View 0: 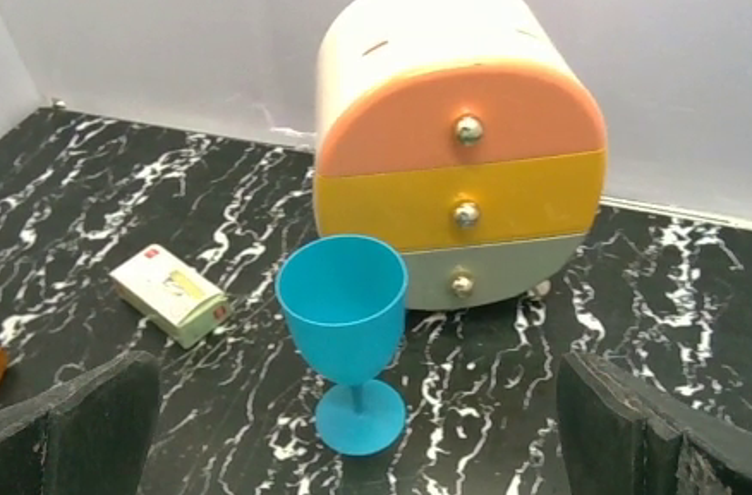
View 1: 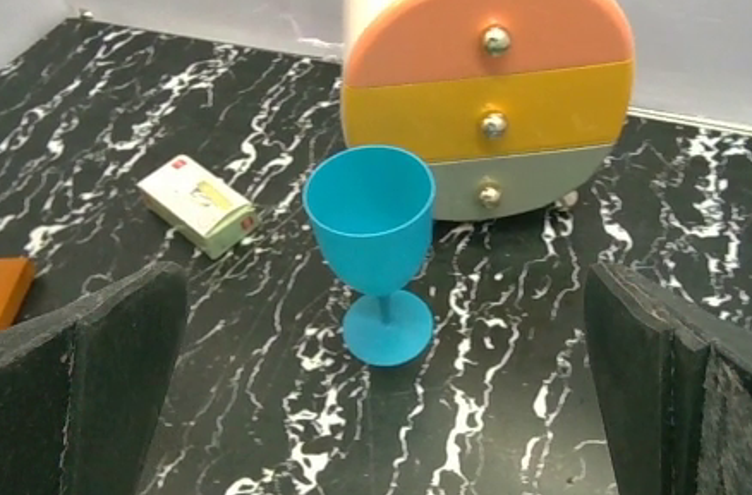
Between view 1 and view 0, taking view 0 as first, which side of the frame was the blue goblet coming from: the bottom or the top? the bottom
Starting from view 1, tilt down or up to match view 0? up
